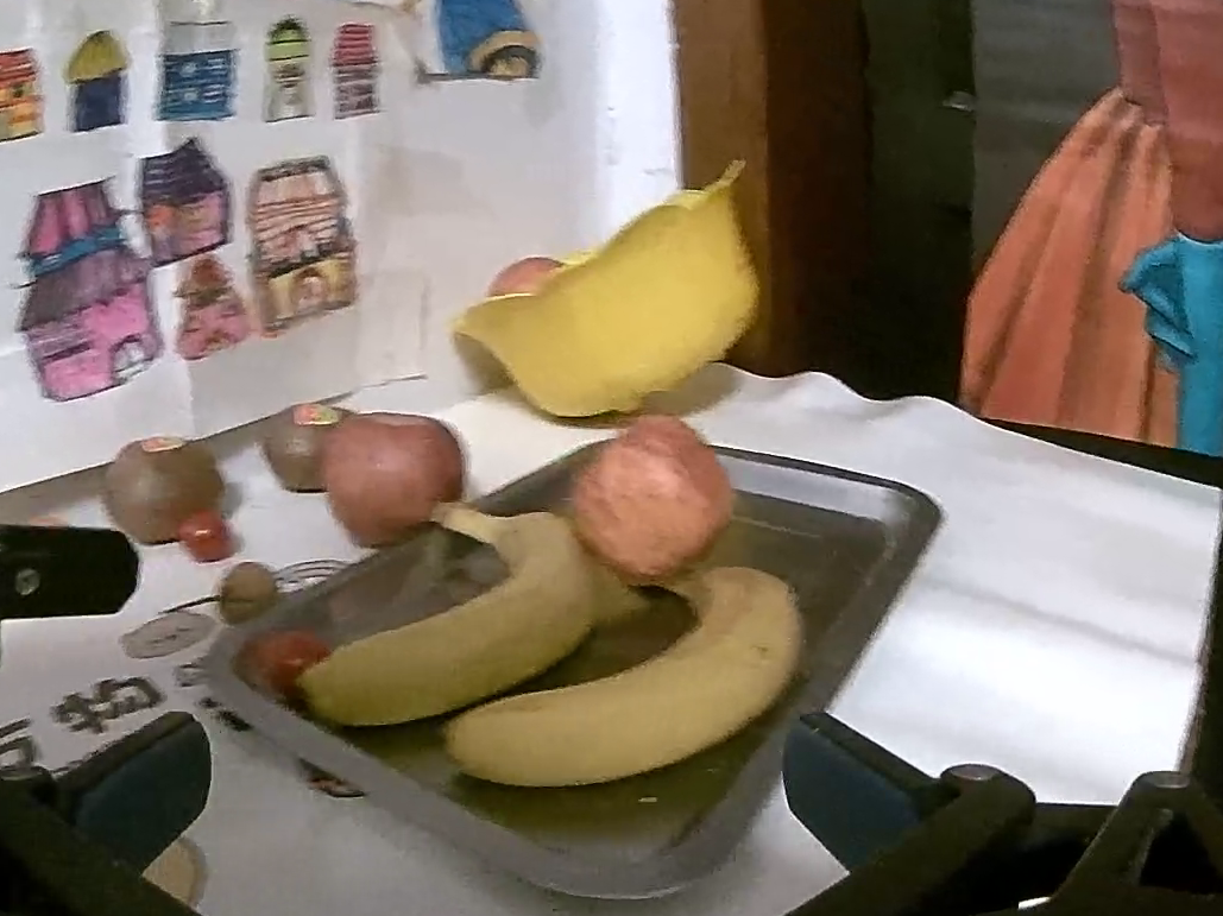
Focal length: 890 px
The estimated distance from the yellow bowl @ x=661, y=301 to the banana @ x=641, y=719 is thirty centimetres.
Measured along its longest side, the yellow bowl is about seventeen centimetres.
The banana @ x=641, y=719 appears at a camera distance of twenty-five centimetres.
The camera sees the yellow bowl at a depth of forty-nine centimetres.
